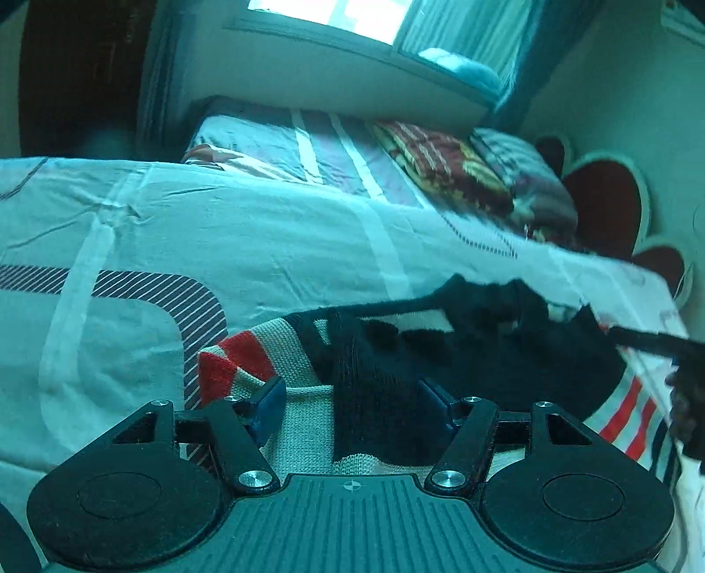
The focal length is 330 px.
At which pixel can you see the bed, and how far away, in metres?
[264,238], 0.232 metres

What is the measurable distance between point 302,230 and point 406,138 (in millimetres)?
1234

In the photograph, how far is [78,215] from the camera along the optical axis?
177mm

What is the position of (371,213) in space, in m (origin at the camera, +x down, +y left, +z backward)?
(-0.090, -0.018, -0.311)

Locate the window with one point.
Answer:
(326,13)

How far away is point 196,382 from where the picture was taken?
0.146 metres

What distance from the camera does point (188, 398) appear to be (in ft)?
0.455

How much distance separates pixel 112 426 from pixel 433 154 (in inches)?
52.38

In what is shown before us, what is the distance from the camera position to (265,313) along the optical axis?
19.0 cm

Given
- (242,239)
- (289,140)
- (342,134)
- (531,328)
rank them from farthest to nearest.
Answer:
(342,134) > (289,140) > (531,328) > (242,239)

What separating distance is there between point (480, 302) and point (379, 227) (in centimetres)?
11.3

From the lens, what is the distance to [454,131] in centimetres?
172.9

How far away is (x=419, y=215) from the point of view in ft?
1.137

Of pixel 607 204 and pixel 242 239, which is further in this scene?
pixel 607 204

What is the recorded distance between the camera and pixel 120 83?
40.11 inches

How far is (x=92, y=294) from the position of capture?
0.491 feet

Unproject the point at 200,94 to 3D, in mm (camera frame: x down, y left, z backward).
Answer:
(-1025, 732, -1235)

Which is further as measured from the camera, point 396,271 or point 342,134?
point 342,134

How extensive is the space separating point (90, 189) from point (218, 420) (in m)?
0.246
